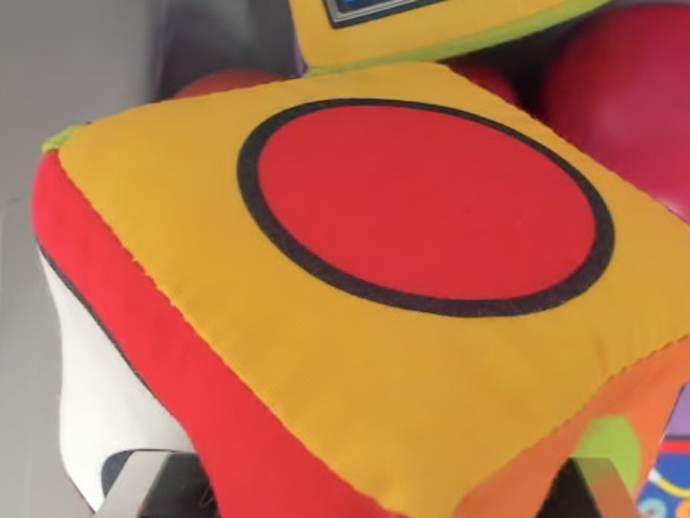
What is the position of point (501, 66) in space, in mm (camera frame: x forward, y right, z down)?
(221, 45, -56)

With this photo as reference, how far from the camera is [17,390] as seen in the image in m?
0.184

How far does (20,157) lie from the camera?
16.2cm

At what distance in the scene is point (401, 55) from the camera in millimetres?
166

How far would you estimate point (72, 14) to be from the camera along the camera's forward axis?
0.171 meters

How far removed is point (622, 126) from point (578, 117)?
0.038 ft

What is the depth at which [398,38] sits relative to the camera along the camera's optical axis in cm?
16.4

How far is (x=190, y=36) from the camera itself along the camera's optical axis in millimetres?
224

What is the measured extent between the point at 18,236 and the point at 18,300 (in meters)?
0.016

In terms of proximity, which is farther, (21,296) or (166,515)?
(21,296)

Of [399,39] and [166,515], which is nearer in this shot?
[166,515]

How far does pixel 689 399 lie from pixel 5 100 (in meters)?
0.167

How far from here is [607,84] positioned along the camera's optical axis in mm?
183

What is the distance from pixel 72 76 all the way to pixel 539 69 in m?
0.126

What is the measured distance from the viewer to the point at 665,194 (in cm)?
18.0

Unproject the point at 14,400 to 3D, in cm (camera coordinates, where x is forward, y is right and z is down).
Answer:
(18.3, -7.8, 3.3)

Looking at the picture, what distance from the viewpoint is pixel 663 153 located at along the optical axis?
177 mm

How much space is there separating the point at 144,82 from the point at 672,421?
0.541 feet

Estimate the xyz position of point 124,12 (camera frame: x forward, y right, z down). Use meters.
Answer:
(0.194, -0.055, -0.061)

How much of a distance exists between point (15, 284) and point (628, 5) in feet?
0.540
